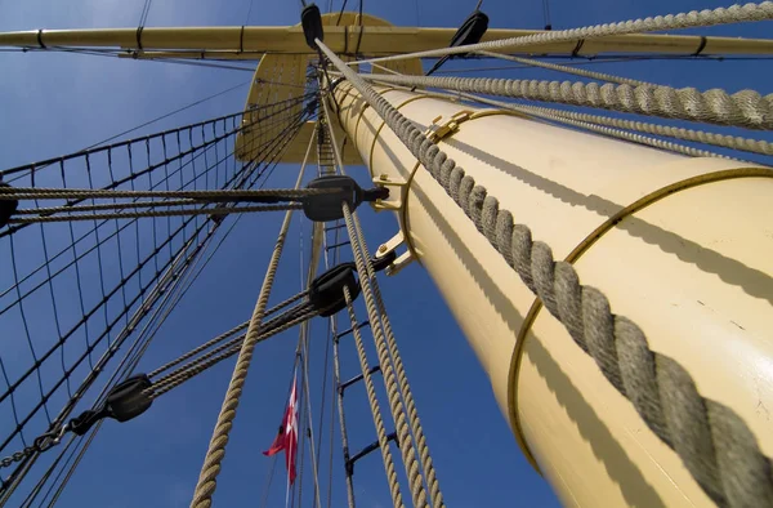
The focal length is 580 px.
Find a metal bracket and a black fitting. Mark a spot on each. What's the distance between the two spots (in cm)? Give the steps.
Metal bracket: at (446, 125), depth ≈ 196.4 cm
Black fitting: at (338, 197), depth ≈ 243.4 cm
Gap across the image ≈ 45.0 cm
Depth gap = 243.4 - 196.4 = 47.0 cm
Straight-line distance = √(gap across the image² + depth gap²) = √(45.0² + 47.0²) = 65.1 cm
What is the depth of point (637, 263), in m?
1.080
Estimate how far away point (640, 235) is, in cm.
111.6
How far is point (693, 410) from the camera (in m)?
0.775
